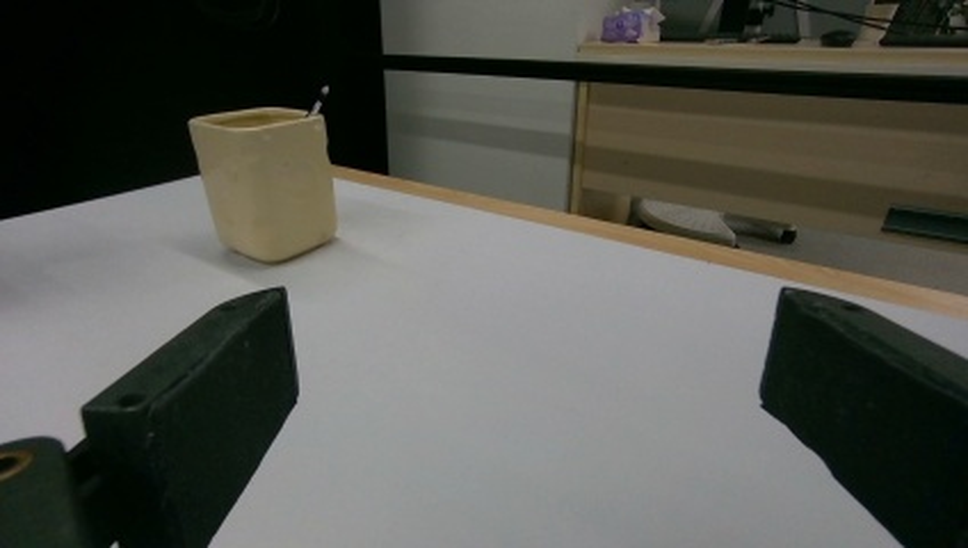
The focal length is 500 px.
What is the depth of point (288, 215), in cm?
39.2
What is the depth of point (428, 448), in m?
0.230
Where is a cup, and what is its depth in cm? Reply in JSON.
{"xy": [261, 144], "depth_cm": 35.8}
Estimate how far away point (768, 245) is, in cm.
190.2
